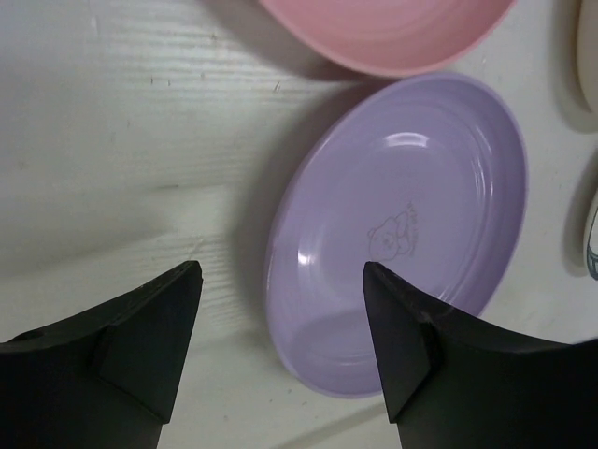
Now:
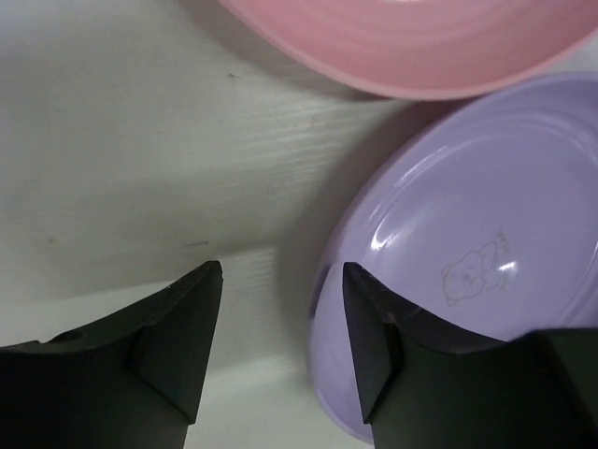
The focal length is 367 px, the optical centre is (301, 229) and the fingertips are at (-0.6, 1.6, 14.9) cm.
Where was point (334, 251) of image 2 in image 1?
[284, 213]
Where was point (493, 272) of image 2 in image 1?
[405, 239]
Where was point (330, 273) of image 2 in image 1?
[279, 239]
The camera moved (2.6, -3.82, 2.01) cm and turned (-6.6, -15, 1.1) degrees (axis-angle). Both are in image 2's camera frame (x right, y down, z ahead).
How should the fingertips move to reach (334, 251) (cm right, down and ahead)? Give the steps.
Match in image 1: (284, 213)
Lens distortion: small
Without the rotation = (284, 213) rotated by (6.6, 15, -1.1) degrees = (381, 169)
Disparity in y = 169 - 251 = -82 px
Pixels from centre = 169 - 229 = -60 px
Depth = (focal length · move down - pixels from centre · move ahead) / disparity = (367 · (-3.82) - (-60) · 2.01) / (-82) = (-1401.94 - (-120.6)) / (-82) = -1281.34 / (-82) = 15.6 cm
Right of the camera = (x - centre x) · depth / focal length = (334 - 301) · 15.6 / 367 = 1.4 cm
Down from the camera = (y - centre y) · depth / focal length = (251 - 229) · 15.6 / 367 = 0.9 cm
From the fingertips = (right, down, depth) - fingertips = (1.4, 0.9, 15.6) - (-0.6, 1.6, 14.9) = (2.0, -0.7, 0.7) cm
Between the fingers? maybe
